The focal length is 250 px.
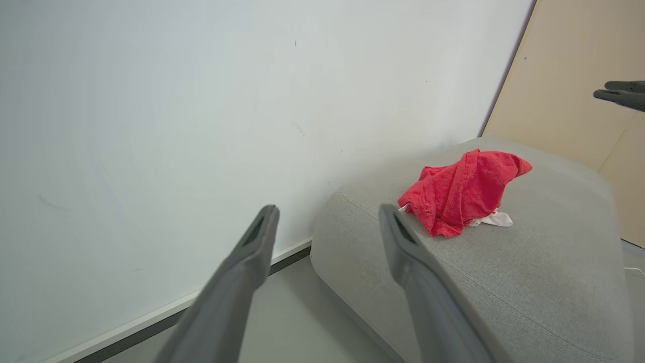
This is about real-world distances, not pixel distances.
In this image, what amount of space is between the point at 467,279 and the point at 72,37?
63.3 cm

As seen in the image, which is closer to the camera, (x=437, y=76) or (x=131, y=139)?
(x=131, y=139)

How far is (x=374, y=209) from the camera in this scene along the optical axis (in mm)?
508

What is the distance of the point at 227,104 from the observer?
0.444m

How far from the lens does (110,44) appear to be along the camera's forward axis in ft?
1.004

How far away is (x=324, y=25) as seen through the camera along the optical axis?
1.655 feet

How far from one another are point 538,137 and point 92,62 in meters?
1.653

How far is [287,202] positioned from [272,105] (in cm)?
25.9

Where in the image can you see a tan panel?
(579,75)

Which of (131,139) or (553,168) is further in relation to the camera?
(553,168)

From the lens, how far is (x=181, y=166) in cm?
43.6

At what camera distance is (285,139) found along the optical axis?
566mm

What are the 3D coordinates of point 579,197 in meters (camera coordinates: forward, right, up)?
(0.570, 0.626, -0.015)

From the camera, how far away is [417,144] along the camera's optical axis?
103.1cm

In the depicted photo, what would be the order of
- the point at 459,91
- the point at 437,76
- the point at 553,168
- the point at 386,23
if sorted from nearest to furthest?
the point at 386,23, the point at 553,168, the point at 437,76, the point at 459,91

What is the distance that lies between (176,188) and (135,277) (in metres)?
0.198

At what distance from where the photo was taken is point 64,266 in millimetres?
373

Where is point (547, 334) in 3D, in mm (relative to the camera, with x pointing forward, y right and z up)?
(314, 304, -193)
